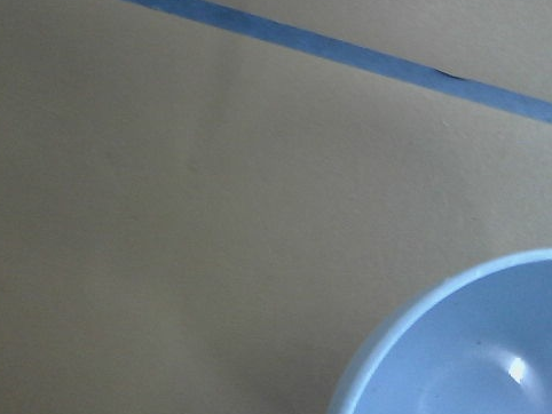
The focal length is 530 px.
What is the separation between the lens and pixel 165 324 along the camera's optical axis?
21.3cm

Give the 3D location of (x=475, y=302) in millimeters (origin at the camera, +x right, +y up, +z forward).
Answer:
(69, -33, 183)

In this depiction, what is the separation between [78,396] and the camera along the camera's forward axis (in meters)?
0.208

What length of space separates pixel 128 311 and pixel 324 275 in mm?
80

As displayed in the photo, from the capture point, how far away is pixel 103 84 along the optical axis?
211mm

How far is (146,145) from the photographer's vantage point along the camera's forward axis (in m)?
0.213

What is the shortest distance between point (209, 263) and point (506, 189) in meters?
0.132

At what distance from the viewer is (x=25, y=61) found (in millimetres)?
208

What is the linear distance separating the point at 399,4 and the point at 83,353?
19.4 centimetres

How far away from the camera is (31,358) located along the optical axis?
0.206 metres

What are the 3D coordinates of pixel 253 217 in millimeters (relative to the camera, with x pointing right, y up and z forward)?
(-9, -4, 219)

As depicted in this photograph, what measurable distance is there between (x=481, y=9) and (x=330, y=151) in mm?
93

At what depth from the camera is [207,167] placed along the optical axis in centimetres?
21.6

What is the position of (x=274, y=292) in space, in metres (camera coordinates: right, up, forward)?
(-0.001, -0.035, 0.219)

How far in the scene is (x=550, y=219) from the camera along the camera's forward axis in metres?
0.233

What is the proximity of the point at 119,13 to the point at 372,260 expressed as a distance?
0.144 m

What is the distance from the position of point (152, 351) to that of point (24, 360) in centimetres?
4.8

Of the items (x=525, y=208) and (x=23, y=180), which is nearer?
(x=23, y=180)

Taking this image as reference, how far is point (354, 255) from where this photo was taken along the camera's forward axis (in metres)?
0.224

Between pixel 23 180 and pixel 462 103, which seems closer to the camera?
pixel 23 180

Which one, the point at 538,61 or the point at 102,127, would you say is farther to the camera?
the point at 538,61
